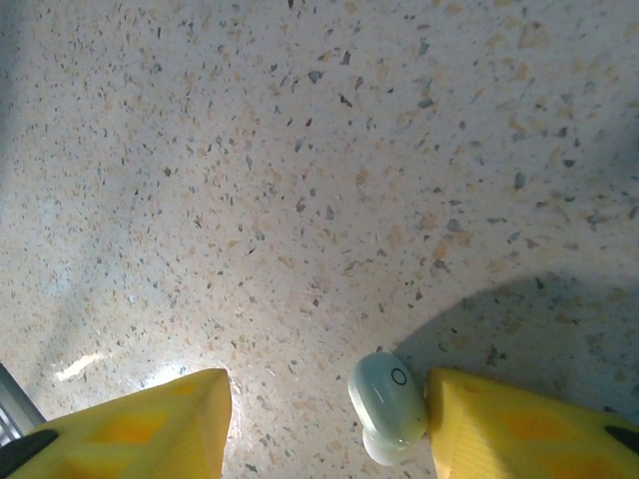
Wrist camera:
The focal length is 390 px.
What distance separates the speckled table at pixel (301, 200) from the camera in centimeters? Digits only. Answer: 11.0
Using depth, how far is the speckled table from the earbud at pixel (389, 404) in centimeters? Digits only. Answer: 5.7
Before I do anything, I need to know how wide the earbud is. (Unit: centimeters) Digits only. Answer: 1.5
How far off is the earbud from whoever took this picture in centimeters? Digits only. Answer: 8.5
